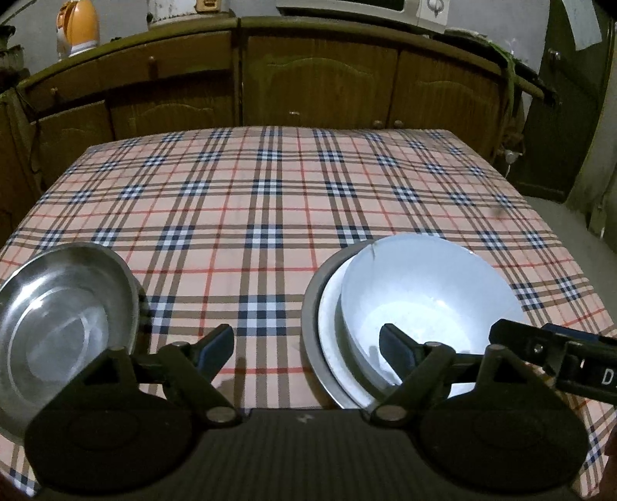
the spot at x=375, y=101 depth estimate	60.3 cm.
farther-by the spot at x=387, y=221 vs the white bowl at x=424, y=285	14.6 cm.
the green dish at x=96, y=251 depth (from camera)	No green dish visible.
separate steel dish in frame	True.
